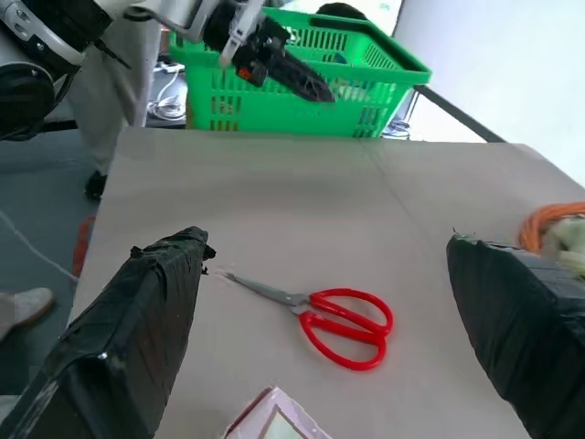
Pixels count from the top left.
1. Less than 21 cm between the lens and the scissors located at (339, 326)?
no
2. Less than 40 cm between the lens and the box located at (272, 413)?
yes
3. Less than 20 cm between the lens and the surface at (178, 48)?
no
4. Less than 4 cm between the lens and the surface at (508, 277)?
no
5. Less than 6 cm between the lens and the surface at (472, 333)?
no
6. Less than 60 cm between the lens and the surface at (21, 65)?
yes
